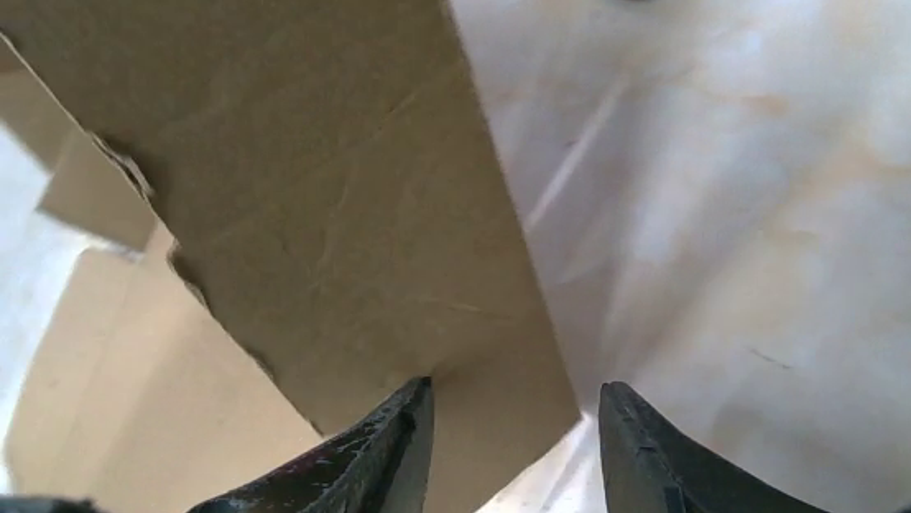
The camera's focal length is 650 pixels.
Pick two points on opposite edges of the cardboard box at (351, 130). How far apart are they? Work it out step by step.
Actual size: about 6.3 cm
Edge pixels: (175, 259), (461, 51)
Size in pixels = sqrt((461 - 175)^2 + (259 - 51)^2) = 354 px
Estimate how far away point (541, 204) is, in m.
0.232
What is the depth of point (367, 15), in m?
0.102
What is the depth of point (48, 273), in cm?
47.3
